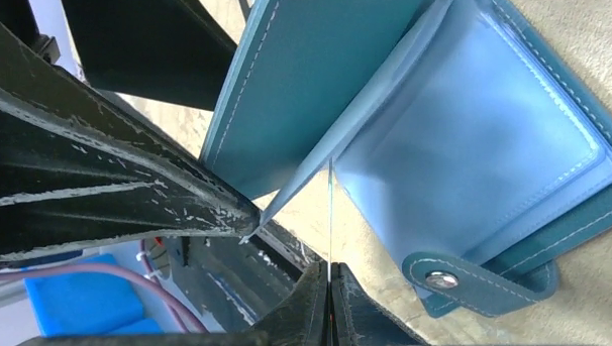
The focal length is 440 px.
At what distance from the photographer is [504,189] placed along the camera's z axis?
0.136 m

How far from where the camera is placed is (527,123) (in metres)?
0.127

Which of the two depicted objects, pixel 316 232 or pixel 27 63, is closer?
pixel 27 63

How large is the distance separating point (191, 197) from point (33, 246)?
0.047 metres

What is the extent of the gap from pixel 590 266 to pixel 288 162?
0.329 ft

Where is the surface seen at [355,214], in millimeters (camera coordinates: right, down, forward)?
(24, 20, 210)

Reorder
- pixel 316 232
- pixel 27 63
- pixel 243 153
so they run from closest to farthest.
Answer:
pixel 27 63
pixel 243 153
pixel 316 232

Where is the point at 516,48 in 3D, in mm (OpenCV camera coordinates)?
(61, -36, 125)

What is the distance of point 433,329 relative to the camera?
0.611ft

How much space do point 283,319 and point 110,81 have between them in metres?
0.127

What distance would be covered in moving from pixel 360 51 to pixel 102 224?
9.1 centimetres

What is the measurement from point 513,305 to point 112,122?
0.415 feet

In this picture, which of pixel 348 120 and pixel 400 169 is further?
pixel 400 169

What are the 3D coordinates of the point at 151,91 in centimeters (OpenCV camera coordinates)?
(-5.9, -3.1, 17.6)

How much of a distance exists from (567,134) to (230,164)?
96 mm

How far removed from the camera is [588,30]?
11.3 cm

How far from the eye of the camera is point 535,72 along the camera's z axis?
0.122 metres

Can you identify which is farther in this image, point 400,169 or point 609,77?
point 400,169

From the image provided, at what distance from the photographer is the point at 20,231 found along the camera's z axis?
5.05 inches

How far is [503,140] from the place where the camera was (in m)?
0.133

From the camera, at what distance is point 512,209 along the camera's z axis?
0.134 m

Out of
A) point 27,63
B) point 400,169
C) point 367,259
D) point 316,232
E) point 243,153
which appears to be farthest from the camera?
point 316,232

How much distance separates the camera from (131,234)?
5.27 inches
